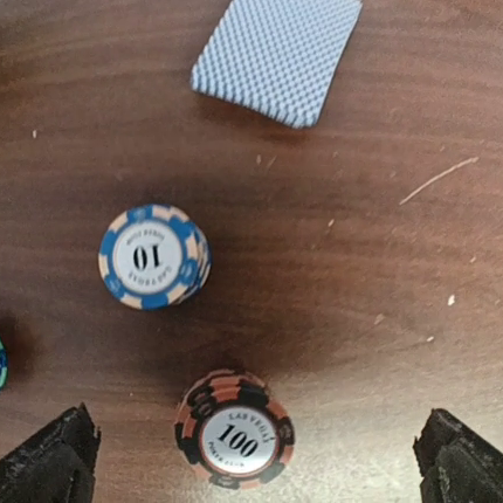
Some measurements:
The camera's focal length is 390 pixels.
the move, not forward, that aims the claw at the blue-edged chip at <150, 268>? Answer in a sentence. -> To line the gripper up with the blue-edged chip at <150, 268>, it should move 4 cm to the left and 1 cm up.
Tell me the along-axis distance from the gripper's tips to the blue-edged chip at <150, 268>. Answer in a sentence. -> The approach depth from the fingertips to the blue-edged chip at <150, 268> is about 7 cm.
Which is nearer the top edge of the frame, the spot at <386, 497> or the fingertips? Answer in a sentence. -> The fingertips are closer to the top edge than the spot at <386, 497>.
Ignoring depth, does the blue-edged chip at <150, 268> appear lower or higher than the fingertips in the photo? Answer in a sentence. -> In the photo, the blue-edged chip at <150, 268> appears higher than the fingertips.
